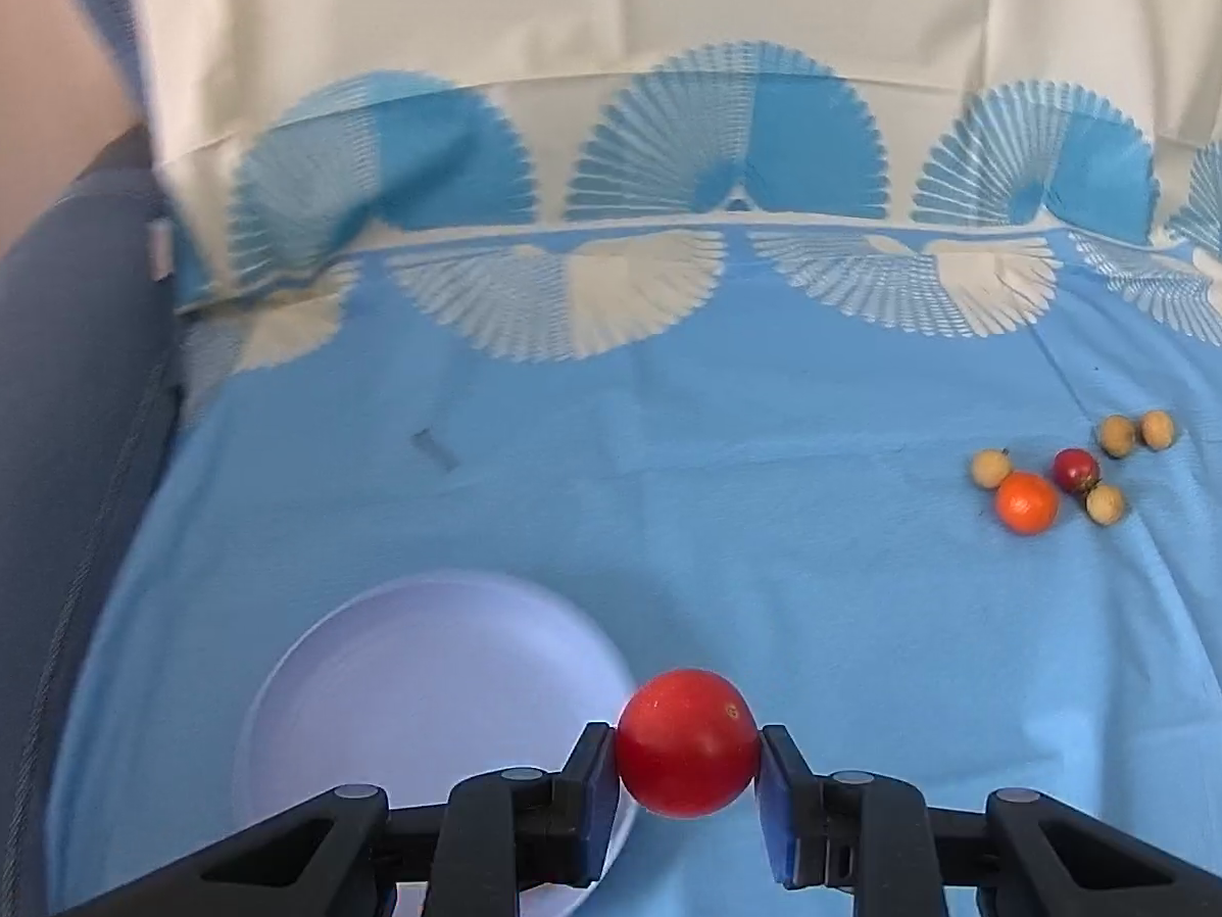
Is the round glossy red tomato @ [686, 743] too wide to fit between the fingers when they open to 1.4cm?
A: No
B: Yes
B
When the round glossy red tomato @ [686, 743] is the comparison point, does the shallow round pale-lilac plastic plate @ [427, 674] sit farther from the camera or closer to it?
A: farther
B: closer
A
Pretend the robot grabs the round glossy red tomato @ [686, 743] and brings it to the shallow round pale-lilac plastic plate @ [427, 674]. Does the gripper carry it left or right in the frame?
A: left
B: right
A
